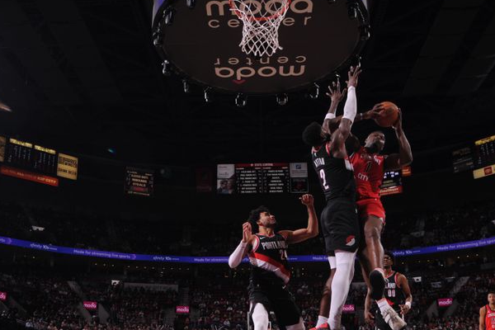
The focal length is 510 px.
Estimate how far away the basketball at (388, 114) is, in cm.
521.9
